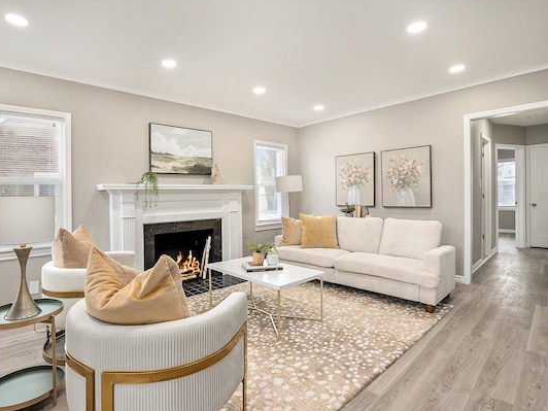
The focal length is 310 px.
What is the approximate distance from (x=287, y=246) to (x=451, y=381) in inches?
112

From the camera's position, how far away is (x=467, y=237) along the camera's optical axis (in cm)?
419

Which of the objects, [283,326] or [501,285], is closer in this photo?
[283,326]

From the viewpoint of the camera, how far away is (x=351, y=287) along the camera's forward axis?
13.4 feet

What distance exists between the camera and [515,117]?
5.79 metres

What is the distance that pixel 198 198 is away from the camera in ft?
14.7

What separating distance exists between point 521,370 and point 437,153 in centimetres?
291

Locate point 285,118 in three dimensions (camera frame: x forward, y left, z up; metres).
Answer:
(5.70, -0.20, 1.56)

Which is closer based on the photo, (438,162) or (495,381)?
(495,381)

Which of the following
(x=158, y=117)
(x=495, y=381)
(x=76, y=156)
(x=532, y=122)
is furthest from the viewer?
(x=532, y=122)

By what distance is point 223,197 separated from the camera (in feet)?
15.7

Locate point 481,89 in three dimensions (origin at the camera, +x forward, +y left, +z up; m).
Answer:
(4.04, -2.55, 1.44)

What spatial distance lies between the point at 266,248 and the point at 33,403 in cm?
212

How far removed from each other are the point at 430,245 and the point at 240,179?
2899 millimetres

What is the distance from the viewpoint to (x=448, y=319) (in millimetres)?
3117

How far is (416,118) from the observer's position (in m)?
4.62

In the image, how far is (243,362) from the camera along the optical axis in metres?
1.67

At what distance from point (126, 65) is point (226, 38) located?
122 centimetres

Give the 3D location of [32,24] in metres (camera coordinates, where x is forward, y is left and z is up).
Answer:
(2.38, 1.91, 1.43)

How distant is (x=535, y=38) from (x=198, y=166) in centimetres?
392

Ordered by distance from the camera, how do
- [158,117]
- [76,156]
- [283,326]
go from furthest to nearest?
[158,117], [76,156], [283,326]

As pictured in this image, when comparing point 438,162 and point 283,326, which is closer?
point 283,326

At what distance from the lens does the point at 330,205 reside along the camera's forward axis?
575 cm
